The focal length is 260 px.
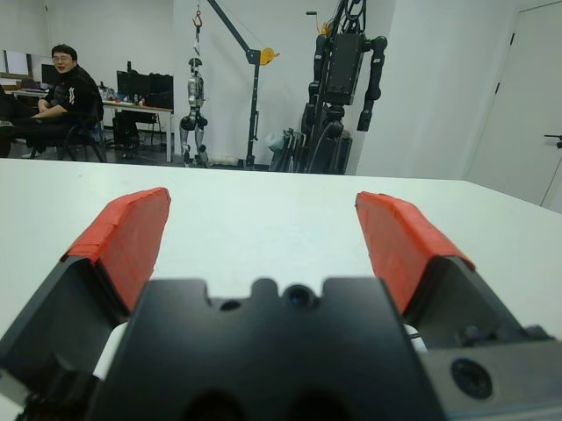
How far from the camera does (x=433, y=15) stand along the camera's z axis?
8.536 ft

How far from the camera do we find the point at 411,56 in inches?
108.16

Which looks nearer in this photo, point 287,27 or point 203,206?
point 203,206

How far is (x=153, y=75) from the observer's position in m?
3.689

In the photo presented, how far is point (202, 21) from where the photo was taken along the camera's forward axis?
3058 millimetres

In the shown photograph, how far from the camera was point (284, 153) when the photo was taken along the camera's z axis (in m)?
3.754

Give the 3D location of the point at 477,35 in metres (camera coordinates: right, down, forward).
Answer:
(2.224, -1.936, 2.671)

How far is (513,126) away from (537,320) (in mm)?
3598

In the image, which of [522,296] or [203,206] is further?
[203,206]

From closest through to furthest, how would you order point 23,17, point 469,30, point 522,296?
1. point 522,296
2. point 469,30
3. point 23,17

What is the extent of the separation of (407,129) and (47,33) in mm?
5136

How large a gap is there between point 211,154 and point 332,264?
3656 mm

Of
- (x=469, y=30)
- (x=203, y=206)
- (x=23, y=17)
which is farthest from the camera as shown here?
(x=23, y=17)

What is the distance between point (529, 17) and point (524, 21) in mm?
60

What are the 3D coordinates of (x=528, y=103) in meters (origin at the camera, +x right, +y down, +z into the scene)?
(2.658, -1.178, 2.567)

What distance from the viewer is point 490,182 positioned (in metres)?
2.992

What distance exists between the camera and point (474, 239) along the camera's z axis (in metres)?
0.438

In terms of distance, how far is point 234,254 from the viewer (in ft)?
0.982

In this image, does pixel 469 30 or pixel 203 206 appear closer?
pixel 203 206

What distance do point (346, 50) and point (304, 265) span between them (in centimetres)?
276.6

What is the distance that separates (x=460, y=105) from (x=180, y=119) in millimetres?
3365

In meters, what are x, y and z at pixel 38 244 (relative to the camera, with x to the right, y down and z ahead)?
(-0.236, 0.025, 0.273)

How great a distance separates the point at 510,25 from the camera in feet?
8.611
